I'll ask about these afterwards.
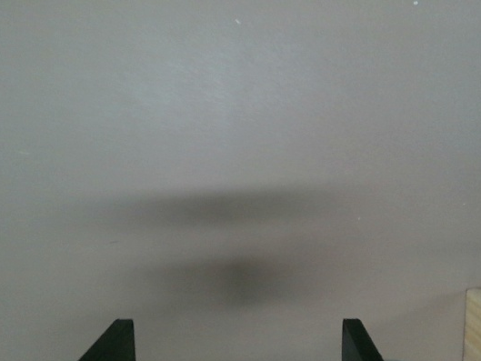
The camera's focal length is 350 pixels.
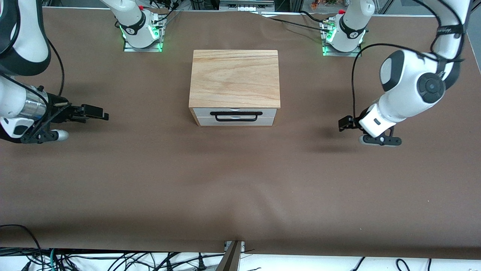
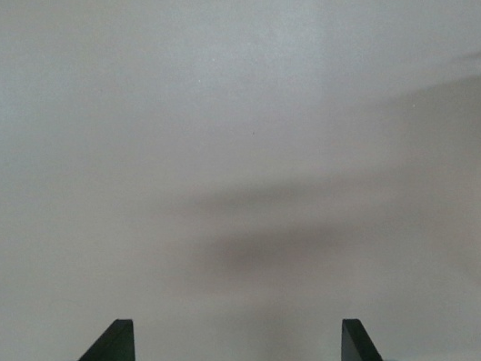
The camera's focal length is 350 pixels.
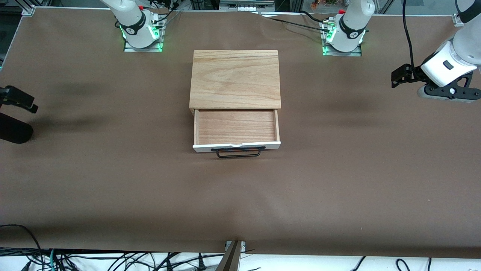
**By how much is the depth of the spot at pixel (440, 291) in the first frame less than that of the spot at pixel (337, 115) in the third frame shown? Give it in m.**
0.153 metres

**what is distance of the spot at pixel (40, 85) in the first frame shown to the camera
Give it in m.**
about 0.313 metres

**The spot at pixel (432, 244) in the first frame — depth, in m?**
about 0.353 metres

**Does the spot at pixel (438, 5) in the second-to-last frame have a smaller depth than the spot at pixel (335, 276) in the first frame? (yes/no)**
no

